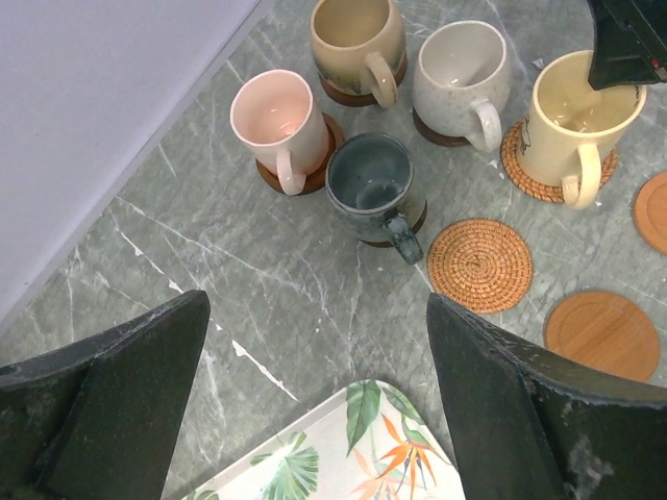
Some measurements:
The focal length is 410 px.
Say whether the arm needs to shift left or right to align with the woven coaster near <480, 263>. right
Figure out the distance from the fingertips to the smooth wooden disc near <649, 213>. 37.9 centimetres
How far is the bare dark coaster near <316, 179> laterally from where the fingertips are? left by 2.3 centimetres
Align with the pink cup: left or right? left
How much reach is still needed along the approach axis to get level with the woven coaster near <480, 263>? 17.4 centimetres
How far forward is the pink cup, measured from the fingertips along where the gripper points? 33.5 centimetres
